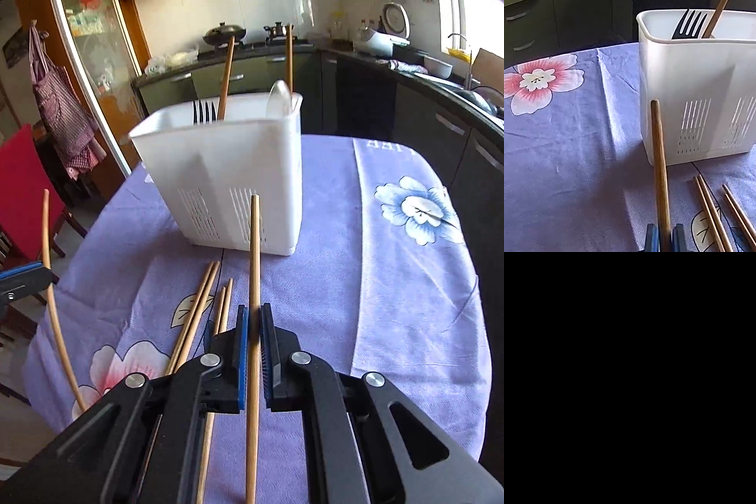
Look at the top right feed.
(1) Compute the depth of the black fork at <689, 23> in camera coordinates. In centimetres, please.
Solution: 24.1 cm or so.
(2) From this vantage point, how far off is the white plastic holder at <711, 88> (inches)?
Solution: That's 8.9 in.
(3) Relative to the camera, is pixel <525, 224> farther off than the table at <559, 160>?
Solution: no
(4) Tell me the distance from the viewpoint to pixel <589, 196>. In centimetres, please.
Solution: The depth is 27.8 cm.
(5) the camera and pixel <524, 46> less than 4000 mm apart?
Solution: yes
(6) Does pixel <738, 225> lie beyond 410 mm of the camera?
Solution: no
